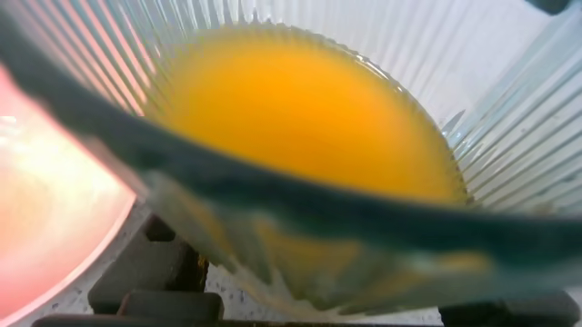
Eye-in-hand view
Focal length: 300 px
The camera is separated from the surface at [81, 183] by 7 in.
In the depth comparison of the surface at [42, 158] and the surface at [78, 302], the closer one is the surface at [78, 302].
By my estimate, the surface at [37, 149] is 7 in from the camera.
Relative to the surface at [30, 269], the surface at [55, 183] is further back by 1 in.
The range from the camera to the surface at [36, 133] is 7 in.
The direct distance between the surface at [30, 269] and the surface at [81, 183] works out to 2 in.
